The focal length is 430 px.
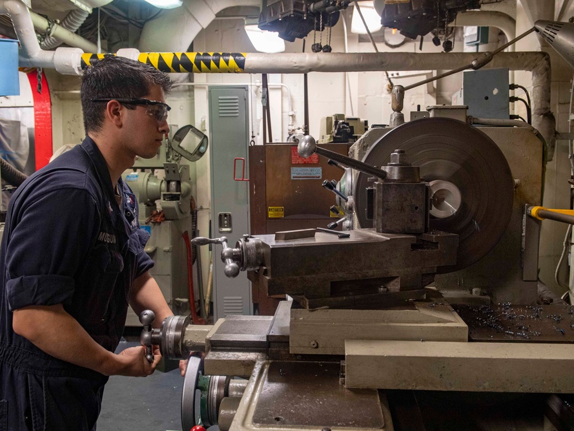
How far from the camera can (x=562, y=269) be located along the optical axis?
8.56 ft

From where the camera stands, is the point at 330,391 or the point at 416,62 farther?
the point at 416,62

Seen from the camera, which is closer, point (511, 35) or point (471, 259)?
point (471, 259)

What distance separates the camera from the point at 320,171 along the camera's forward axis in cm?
275

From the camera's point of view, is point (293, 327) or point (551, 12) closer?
point (293, 327)

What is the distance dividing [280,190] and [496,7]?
6.62 ft

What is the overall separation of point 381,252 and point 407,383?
26 centimetres

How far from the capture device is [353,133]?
294 centimetres

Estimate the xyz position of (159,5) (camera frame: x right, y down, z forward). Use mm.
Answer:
(-884, -1460, 3018)

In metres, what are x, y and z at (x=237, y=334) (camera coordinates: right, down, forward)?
(-0.11, 0.26, 0.95)

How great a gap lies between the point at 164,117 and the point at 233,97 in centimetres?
196

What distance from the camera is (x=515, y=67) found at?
8.19 feet

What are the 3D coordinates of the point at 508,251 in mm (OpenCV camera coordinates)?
(678, 109, 1296)

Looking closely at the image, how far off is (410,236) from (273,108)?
3.44 m

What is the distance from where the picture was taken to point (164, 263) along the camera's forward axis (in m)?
3.35

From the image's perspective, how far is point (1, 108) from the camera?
13.8 feet

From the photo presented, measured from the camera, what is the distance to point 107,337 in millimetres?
1086

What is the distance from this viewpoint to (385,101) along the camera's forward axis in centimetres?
411

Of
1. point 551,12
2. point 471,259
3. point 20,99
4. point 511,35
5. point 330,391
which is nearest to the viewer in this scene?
point 330,391

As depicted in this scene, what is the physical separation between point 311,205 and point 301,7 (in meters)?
1.20

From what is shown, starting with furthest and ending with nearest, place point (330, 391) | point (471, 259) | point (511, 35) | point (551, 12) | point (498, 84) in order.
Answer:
point (511, 35), point (551, 12), point (498, 84), point (471, 259), point (330, 391)

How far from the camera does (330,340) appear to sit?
867 millimetres

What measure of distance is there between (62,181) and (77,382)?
18.4 inches
